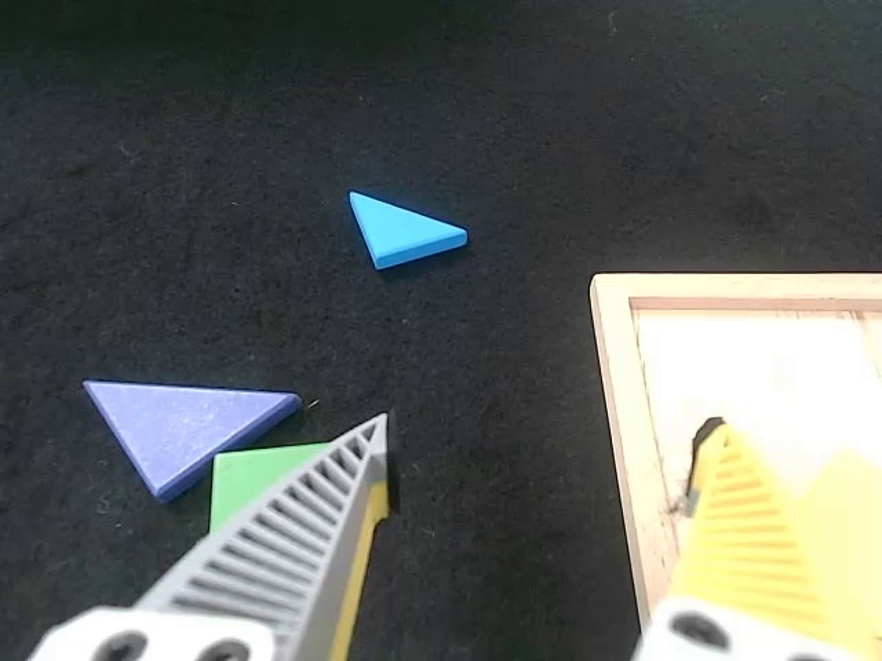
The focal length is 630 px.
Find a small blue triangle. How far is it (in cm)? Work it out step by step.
Pixel: (404, 234)
Edge pixels: (391, 268), (411, 210)
Apparent size = sqrt((411 - 391)^2 + (268 - 210)^2) = 61 px
Physical size ≈ 2.2 cm
Depth = focal length * physical size / apparent size = 630 * 2.2 / 61 = 22.7 cm
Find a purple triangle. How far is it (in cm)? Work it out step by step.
Pixel: (186, 424)
Edge pixels: (186, 488), (192, 388)
Apparent size = sqrt((192 - 186)^2 + (488 - 388)^2) = 100 px
Physical size ≈ 2.9 cm
Depth = focal length * physical size / apparent size = 630 * 2.9 / 100 = 18.3 cm
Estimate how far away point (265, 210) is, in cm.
23.6
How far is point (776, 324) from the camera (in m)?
0.207
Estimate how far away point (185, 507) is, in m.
0.176
